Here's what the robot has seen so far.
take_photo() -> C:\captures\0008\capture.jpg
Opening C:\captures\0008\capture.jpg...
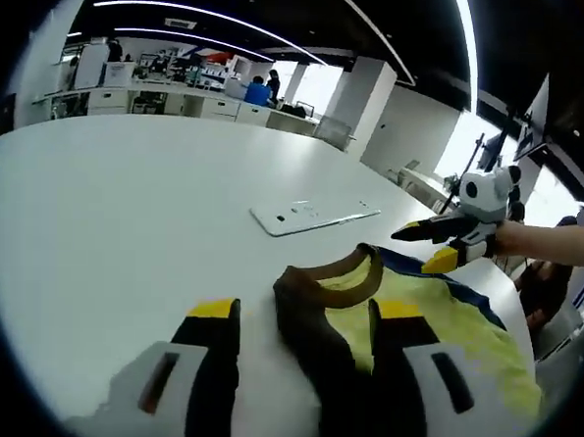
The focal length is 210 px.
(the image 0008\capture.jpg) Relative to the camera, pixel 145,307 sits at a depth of 11.0 cm.
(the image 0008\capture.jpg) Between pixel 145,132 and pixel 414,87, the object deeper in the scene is pixel 414,87.
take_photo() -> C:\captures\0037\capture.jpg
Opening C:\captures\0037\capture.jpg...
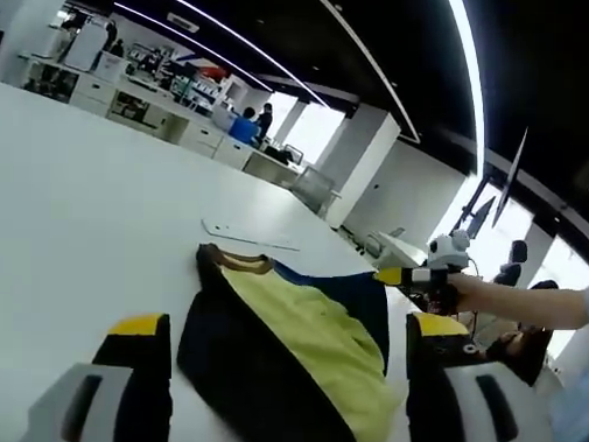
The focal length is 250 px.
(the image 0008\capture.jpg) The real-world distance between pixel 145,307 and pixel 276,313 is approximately 10.2 cm.
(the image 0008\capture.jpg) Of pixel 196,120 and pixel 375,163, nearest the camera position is pixel 196,120.
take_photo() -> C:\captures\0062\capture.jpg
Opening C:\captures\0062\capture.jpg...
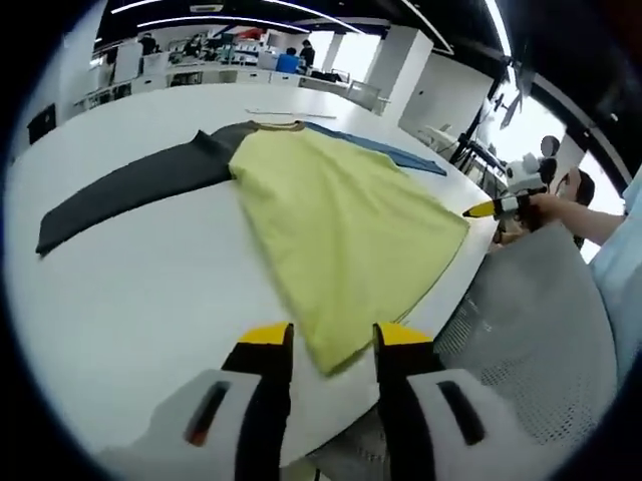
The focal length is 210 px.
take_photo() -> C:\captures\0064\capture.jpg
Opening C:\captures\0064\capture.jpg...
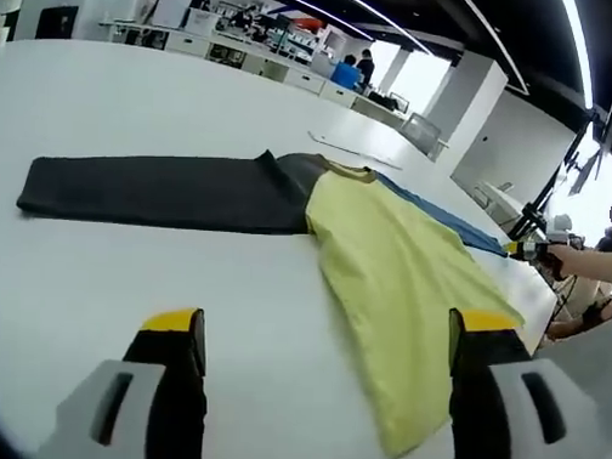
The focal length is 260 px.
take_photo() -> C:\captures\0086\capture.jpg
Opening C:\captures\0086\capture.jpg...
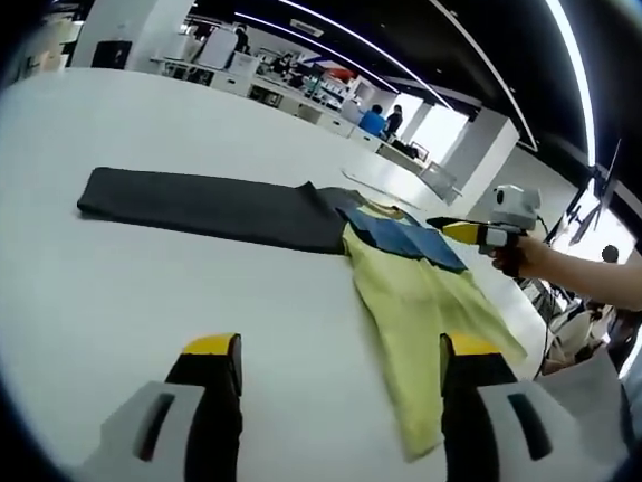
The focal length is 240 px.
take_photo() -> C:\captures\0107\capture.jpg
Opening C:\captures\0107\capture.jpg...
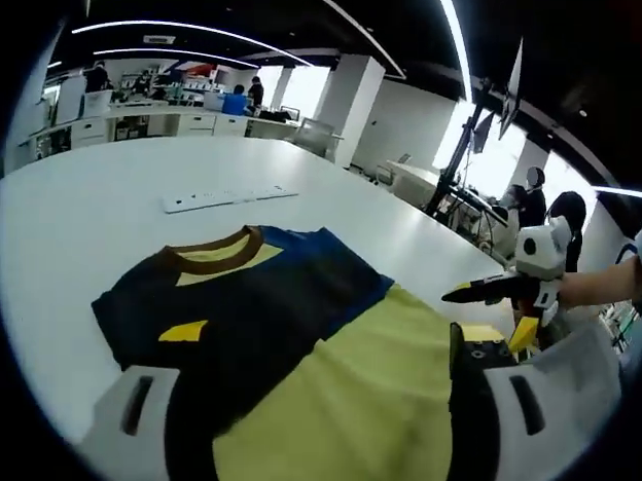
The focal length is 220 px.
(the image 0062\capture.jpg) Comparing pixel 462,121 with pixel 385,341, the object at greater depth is pixel 462,121.
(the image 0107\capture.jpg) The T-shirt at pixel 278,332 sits 18.1 cm from the camera.
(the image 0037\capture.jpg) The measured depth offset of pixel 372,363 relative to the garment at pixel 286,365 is 7.8 cm.
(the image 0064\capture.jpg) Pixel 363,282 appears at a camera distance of 23.9 cm.
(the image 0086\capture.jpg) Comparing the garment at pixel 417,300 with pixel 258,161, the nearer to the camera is the garment at pixel 417,300.
